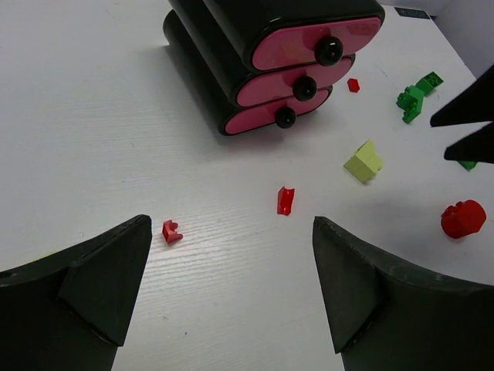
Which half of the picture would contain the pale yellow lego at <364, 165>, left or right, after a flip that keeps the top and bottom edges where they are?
left

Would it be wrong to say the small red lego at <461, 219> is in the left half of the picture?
yes

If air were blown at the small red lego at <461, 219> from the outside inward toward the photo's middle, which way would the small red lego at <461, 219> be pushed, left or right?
left

